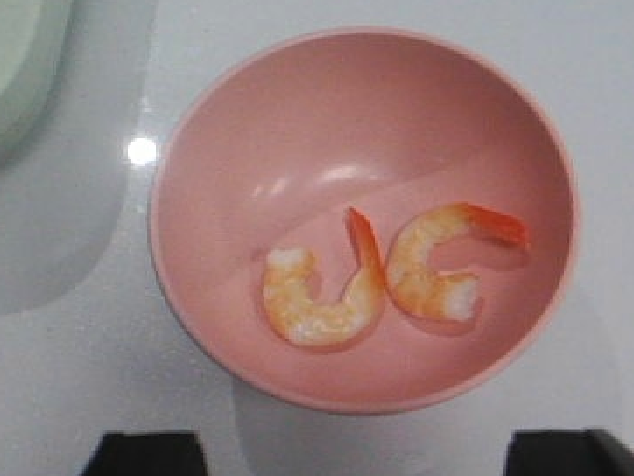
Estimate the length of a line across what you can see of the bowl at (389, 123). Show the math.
Real size ≈ 13.6 cm
Edge pixels: (149, 221), (578, 221)
Size in the image = 578 - 149 = 429 px
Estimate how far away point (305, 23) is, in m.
0.38
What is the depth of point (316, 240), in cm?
32.5
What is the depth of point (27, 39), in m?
0.30
